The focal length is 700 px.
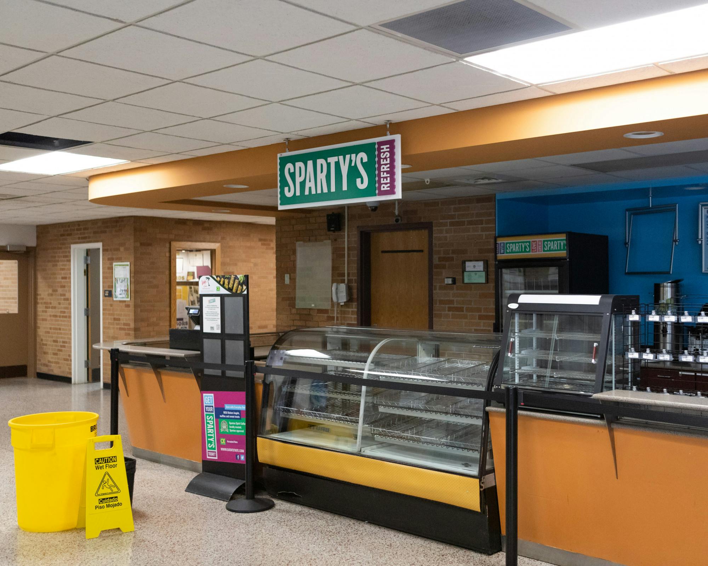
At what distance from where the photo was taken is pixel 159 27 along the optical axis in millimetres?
2650

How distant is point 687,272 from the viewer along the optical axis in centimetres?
615

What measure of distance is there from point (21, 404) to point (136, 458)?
3571 mm

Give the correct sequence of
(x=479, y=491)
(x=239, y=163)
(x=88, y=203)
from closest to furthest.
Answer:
(x=479, y=491) → (x=239, y=163) → (x=88, y=203)

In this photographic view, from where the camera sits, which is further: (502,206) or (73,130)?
(502,206)

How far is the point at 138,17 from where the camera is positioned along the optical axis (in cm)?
255

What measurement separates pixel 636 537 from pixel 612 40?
2.15 m

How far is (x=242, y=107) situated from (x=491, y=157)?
1.53 metres

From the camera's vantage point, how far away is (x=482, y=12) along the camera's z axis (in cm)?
258

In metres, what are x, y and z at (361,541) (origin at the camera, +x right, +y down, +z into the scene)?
(0.04, 1.38, 3.71)

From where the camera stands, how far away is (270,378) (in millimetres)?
4547

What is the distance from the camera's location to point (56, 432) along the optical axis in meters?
3.86

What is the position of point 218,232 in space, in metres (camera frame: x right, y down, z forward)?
(-1.97, -0.73, 10.12)

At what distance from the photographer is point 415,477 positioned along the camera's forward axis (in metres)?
3.70

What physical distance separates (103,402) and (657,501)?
710 cm

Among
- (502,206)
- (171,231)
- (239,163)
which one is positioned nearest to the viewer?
(239,163)

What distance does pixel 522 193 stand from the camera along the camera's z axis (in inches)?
265

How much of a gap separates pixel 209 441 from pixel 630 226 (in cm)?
431

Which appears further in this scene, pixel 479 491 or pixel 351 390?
pixel 351 390

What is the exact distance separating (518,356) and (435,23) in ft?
5.72

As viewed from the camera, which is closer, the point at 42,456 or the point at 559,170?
the point at 42,456

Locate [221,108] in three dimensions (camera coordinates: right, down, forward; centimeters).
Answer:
(-74, -97, 387)

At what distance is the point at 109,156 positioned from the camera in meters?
5.32
